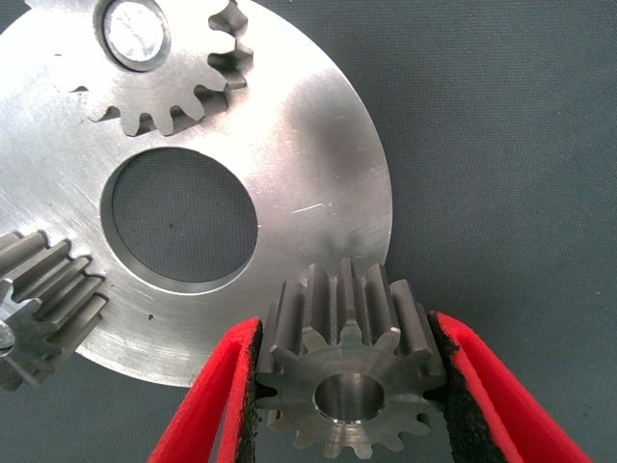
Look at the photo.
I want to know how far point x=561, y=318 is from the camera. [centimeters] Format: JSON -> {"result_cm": 14.3}
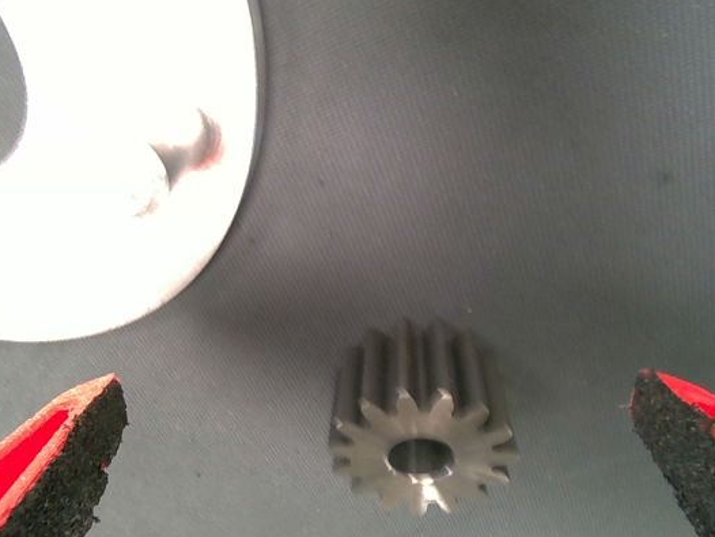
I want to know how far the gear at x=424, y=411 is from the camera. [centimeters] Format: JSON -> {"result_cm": 10.8}
